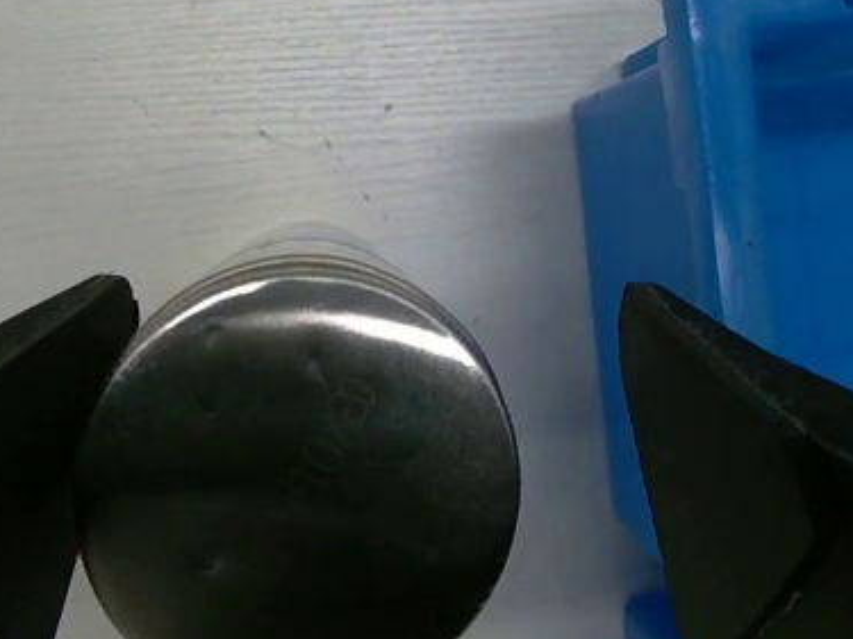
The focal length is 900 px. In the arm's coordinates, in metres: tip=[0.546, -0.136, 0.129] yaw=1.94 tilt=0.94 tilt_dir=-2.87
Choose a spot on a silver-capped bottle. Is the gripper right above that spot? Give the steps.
Silver-capped bottle: pixel (296, 521)
Where the gripper would land: (371, 300)
Offset right in the image: about -0.013 m
Offset up in the image: about -0.026 m
Image right, in the arm's axes = (cos(yaw), sin(yaw)) = (cos(1.94), sin(1.94)) = (-0.361, 0.933)
Image up, in the arm's axes = (-sin(yaw), cos(yaw)) = (-0.933, -0.361)
Move = offset right * image right + offset up * image up = -0.013 * (-0.361, 0.933) + (-0.026) * (-0.933, -0.361) = (0.029, -0.003) m
Goal = tip + move = (0.546, -0.136) + (0.029, -0.003) = (0.575, -0.139) m
Distance to move = sqrt(0.029^2 + (-0.003)^2) = 0.029 m
Lined up (within 0.02 m)? 0.029 >= 0.02, so no
